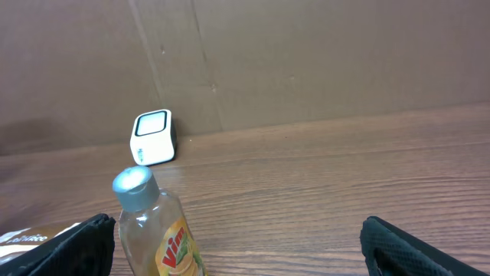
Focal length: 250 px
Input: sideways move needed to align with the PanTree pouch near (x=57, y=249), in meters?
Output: Estimate: 0.050m left.
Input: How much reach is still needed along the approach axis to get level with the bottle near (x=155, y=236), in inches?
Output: The bottle near (x=155, y=236): 3.0in.
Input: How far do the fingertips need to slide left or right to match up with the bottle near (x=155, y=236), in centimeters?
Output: For the bottle near (x=155, y=236): 7.0cm left.
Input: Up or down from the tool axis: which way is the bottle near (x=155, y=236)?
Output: You'd move down.
